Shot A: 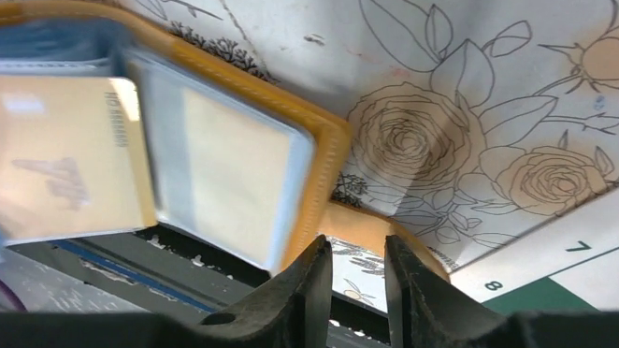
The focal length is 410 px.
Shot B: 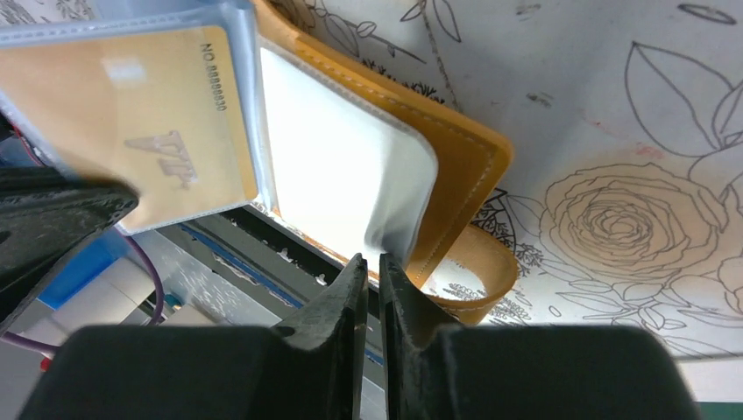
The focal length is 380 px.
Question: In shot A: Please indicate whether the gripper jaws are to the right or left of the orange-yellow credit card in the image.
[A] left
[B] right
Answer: [B] right

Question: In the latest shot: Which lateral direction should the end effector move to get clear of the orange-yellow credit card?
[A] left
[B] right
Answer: [B] right

